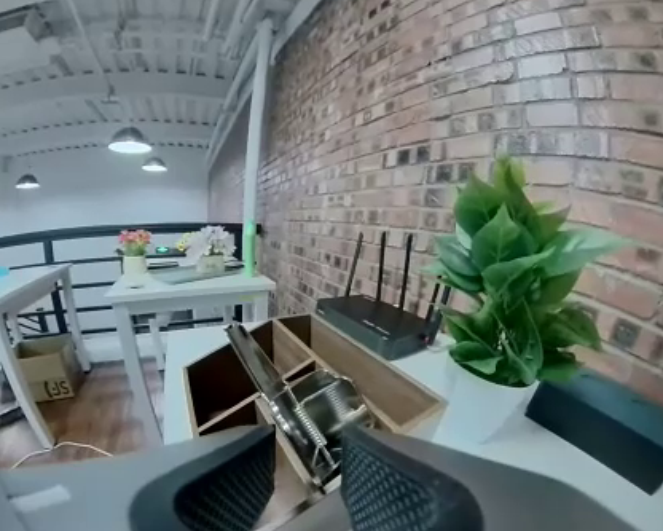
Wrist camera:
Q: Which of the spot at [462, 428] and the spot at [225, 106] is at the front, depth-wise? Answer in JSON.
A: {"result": "spot at [462, 428]"}
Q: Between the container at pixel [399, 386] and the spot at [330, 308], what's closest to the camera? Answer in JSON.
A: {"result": "container at pixel [399, 386]"}
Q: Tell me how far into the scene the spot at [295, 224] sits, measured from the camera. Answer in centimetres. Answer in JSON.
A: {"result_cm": 128.5}
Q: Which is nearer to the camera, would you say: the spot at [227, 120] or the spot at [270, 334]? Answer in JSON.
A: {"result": "spot at [270, 334]"}
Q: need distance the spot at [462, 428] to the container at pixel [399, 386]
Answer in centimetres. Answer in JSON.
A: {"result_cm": 13.9}
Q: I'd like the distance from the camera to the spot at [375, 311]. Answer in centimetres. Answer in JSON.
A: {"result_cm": 54.3}
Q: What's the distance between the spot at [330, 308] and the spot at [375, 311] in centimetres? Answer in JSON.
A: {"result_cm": 10.4}
